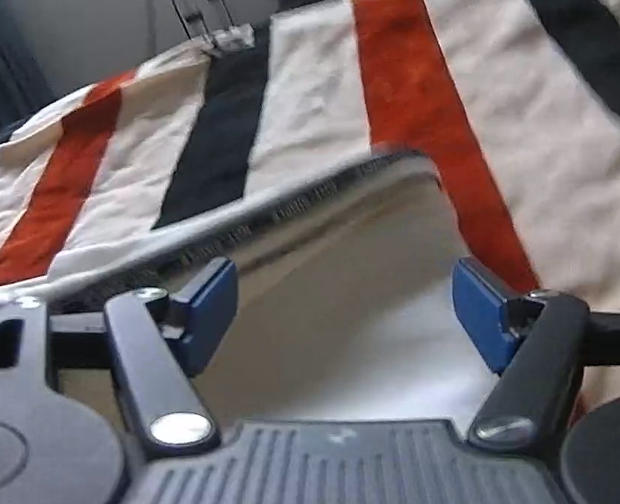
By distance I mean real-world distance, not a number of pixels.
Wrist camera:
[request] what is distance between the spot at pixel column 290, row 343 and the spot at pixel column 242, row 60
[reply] 50.9 cm
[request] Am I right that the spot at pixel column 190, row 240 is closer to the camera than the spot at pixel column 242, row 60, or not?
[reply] yes
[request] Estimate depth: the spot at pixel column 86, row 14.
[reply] 175.4 cm
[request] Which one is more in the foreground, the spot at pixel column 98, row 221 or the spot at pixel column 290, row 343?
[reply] the spot at pixel column 290, row 343
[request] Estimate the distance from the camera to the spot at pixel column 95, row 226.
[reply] 53.6 cm
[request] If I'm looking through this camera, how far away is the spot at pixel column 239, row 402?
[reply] 29.7 cm
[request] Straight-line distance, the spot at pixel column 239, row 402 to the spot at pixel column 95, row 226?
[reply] 31.5 cm
